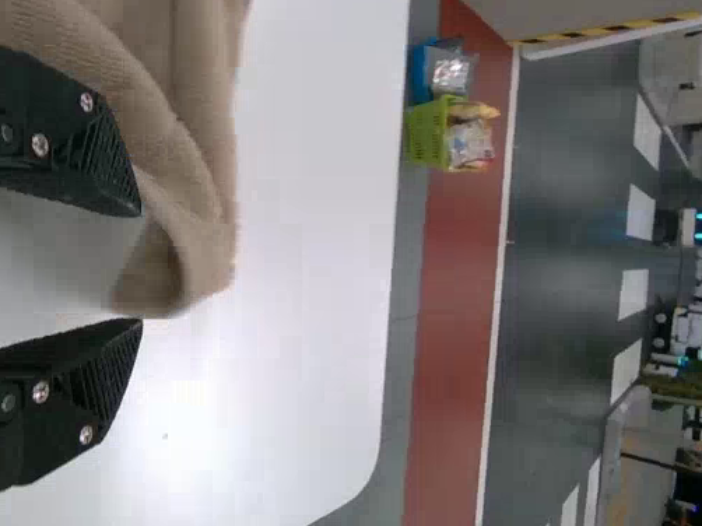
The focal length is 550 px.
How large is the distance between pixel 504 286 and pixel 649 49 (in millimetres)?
4270

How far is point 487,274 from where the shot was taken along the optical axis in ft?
9.228

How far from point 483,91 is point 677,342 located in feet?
23.651

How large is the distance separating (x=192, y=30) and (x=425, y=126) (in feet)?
5.732

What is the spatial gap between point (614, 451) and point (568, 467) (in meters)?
1.499

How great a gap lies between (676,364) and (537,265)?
20.058 feet

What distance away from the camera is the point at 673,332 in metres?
8.182

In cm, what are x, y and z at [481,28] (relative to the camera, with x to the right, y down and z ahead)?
(59.0, -106.4, 250.9)

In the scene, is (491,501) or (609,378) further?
(609,378)

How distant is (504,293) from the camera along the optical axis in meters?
3.045

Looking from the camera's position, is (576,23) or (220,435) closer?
(220,435)

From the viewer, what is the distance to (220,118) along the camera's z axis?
0.257 m

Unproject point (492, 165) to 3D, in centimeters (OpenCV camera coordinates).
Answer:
(70.1, -48.3, 275.9)

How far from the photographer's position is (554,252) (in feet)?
12.406

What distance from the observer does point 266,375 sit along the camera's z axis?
0.348 meters

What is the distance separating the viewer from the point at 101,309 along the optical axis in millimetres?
255

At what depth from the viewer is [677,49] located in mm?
5940

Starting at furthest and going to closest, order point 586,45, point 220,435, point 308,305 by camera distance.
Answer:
1. point 586,45
2. point 308,305
3. point 220,435

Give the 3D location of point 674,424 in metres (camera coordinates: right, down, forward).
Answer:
(5.092, 2.552, 8.782)

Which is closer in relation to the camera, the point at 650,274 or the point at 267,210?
the point at 267,210

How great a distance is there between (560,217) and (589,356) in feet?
5.768

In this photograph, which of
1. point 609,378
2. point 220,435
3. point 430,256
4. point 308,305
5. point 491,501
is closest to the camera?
point 220,435

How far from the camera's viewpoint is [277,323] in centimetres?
35.4
